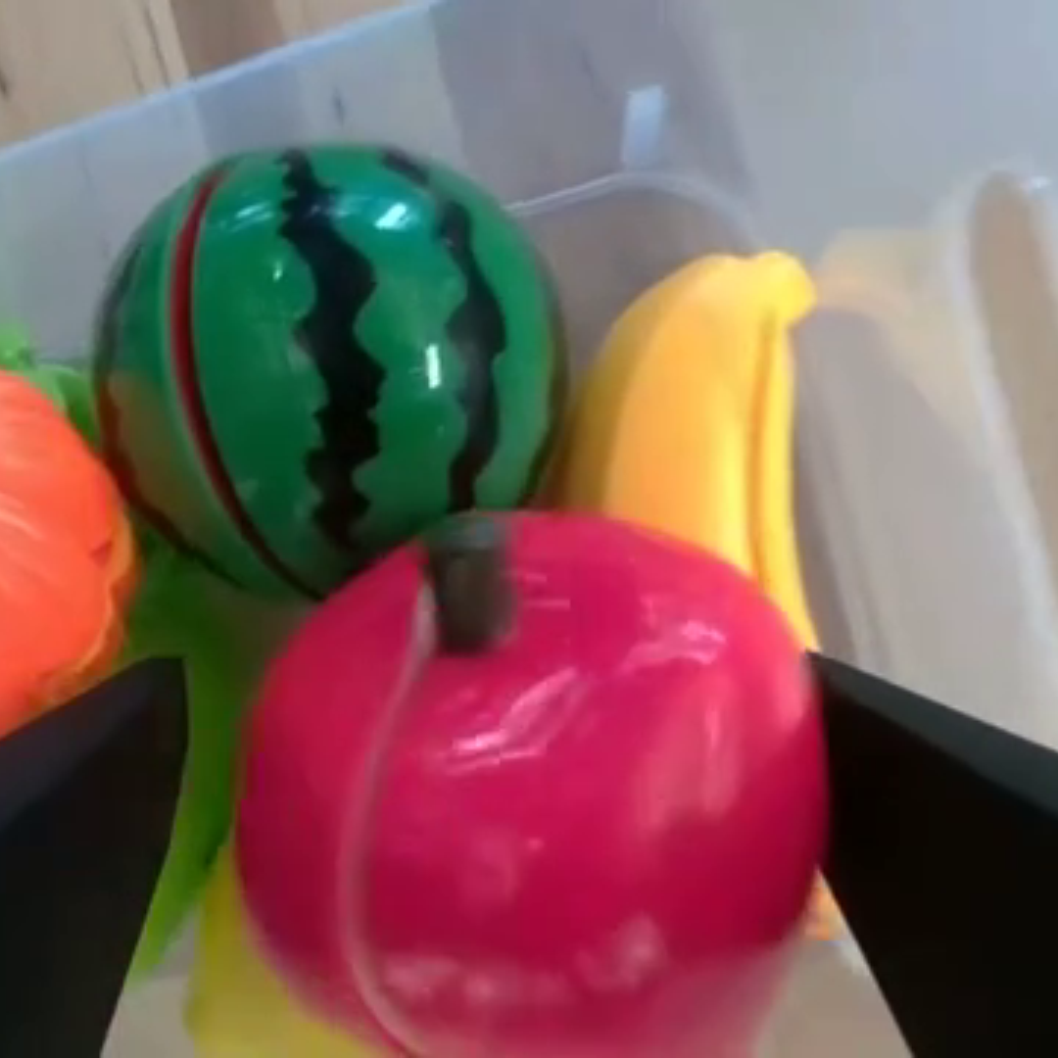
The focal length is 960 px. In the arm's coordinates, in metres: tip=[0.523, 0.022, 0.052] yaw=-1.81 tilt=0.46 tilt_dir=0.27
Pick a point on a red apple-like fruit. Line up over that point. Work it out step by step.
Red apple-like fruit: at (530, 780)
Going straight down, the gripper lands at: (484, 694)
Error right in the image: about 0.009 m
Error up in the image: about -0.003 m
Image right, in the arm's axes = (cos(yaw), sin(yaw)) = (cos(-1.81), sin(-1.81)) = (-0.237, -0.972)
Image up, in the arm's axes = (-sin(yaw), cos(yaw)) = (0.972, -0.237)
Move = error right * image right + error up * image up = 0.009 * (-0.237, -0.972) + (-0.003) * (0.972, -0.237) = (-0.005, -0.008) m
Goal = tip + move = (0.523, 0.022) + (-0.005, -0.008) = (0.518, 0.014) m
Length of the move = sqrt((-0.005)^2 + (-0.008)^2) = 0.009 m
Lined up before moving (within 0.02 m)? 0.009 < 0.02, so yes
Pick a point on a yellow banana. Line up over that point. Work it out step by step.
Yellow banana: at (706, 383)
Going straight down, the gripper lands at: (484, 694)
Error right in the image: about 0.025 m
Error up in the image: about 0.035 m
Image right, in the arm's axes = (cos(yaw), sin(yaw)) = (cos(-1.81), sin(-1.81)) = (-0.237, -0.972)
Image up, in the arm's axes = (-sin(yaw), cos(yaw)) = (0.972, -0.237)
Move = error right * image right + error up * image up = 0.025 * (-0.237, -0.972) + 0.035 * (0.972, -0.237) = (0.028, -0.033) m
Goal = tip + move = (0.523, 0.022) + (0.028, -0.033) = (0.551, -0.011) m
Length of the move = sqrt(0.028^2 + (-0.033)^2) = 0.043 m
Lined up before moving (within 0.02 m)? 0.043 >= 0.02, so no
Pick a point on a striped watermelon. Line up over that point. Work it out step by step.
Striped watermelon: at (321, 351)
Going straight down, the gripper lands at: (484, 694)
Error right in the image: about -0.014 m
Error up in the image: about 0.036 m
Image right, in the arm's axes = (cos(yaw), sin(yaw)) = (cos(-1.81), sin(-1.81)) = (-0.237, -0.972)
Image up, in the arm's axes = (-sin(yaw), cos(yaw)) = (0.972, -0.237)
Move = error right * image right + error up * image up = -0.014 * (-0.237, -0.972) + 0.036 * (0.972, -0.237) = (0.038, 0.005) m
Goal = tip + move = (0.523, 0.022) + (0.038, 0.005) = (0.561, 0.027) m
Length of the move = sqrt(0.038^2 + 0.005^2) = 0.038 m
Lined up before moving (within 0.02 m)? 0.038 >= 0.02, so no
